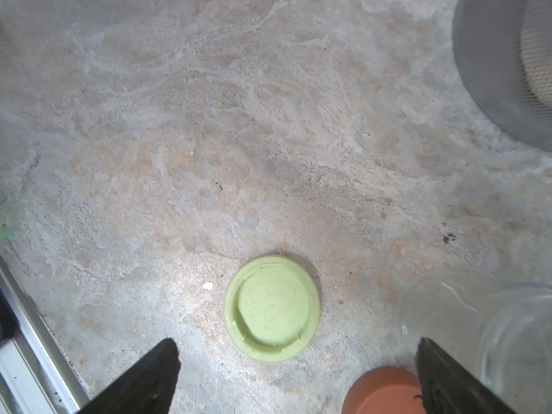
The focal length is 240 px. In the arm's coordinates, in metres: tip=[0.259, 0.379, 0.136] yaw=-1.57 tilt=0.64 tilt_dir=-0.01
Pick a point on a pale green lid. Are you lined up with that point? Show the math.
Pale green lid: at (272, 308)
Spot straight below the gripper: (293, 299)
Gap right in the image ≈ -0.017 m
Gap up in the image ≈ -0.007 m
Image right, in the arm's axes = (cos(yaw), sin(yaw)) = (cos(-1.57), sin(-1.57)) = (0.001, -1.000)
Image up, in the arm's axes = (-sin(yaw), cos(yaw)) = (1.000, 0.001)
Move = gap right · image right + gap up · image up = -0.017 · (0.001, -1.000) + (-0.007) · (1.000, 0.001) = (-0.007, 0.017) m
Target = tip + move = (0.259, 0.379) + (-0.007, 0.017) = (0.252, 0.396) m
Length of the move = √((-0.007)² + 0.017²) = 0.018 m
Lined up (within 0.02 m)? 0.018 < 0.02, so yes
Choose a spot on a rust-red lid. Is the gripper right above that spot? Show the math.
Rust-red lid: at (380, 391)
Spot straight below the gripper: (293, 299)
Gap right in the image ≈ 0.071 m
Gap up in the image ≈ -0.066 m
Image right, in the arm's axes = (cos(yaw), sin(yaw)) = (cos(-1.57), sin(-1.57)) = (0.001, -1.000)
Image up, in the arm's axes = (-sin(yaw), cos(yaw)) = (1.000, 0.001)
Move = gap right · image right + gap up · image up = 0.071 · (0.001, -1.000) + (-0.066) · (1.000, 0.001) = (-0.066, -0.071) m
Target = tip + move = (0.259, 0.379) + (-0.066, -0.071) = (0.193, 0.308) m
Length of the move = √((-0.066)² + (-0.071)²) = 0.097 m
Lined up (within 0.02 m)? 0.097 ≥ 0.02, so no
